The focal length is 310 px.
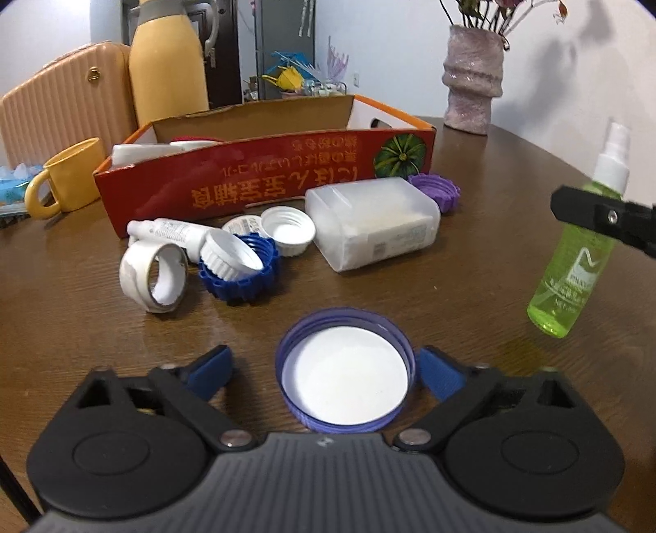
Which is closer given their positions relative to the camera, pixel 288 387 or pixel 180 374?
pixel 180 374

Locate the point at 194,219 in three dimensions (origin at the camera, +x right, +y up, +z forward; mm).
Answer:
(-121, 50, 259)

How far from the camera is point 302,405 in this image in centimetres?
13.3

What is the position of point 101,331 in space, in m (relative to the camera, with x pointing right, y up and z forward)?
(-0.154, -0.039, 0.165)

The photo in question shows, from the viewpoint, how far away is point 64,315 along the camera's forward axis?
0.173m

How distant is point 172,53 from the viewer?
1.162 ft

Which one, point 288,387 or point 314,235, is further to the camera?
point 314,235

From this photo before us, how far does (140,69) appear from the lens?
0.350m

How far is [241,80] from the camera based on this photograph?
11.999ft

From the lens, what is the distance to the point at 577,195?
108 mm

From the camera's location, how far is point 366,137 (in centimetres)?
25.3

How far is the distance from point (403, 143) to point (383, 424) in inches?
9.55

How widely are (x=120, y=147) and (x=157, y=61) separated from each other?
1.102 ft

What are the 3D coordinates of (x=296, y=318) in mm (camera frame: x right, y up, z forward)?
(-18, -26, 180)

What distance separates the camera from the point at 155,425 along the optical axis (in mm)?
57

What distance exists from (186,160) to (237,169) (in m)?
0.044

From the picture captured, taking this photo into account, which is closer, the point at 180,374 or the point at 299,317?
the point at 180,374

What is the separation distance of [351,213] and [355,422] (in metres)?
0.124

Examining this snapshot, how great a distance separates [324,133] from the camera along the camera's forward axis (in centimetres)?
24.1

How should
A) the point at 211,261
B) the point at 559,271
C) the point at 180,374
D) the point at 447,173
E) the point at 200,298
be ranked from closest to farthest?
1. the point at 180,374
2. the point at 559,271
3. the point at 211,261
4. the point at 200,298
5. the point at 447,173

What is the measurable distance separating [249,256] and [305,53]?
119.44 inches

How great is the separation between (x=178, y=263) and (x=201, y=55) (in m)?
0.454

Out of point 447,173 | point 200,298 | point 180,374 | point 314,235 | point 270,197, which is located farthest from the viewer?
point 447,173
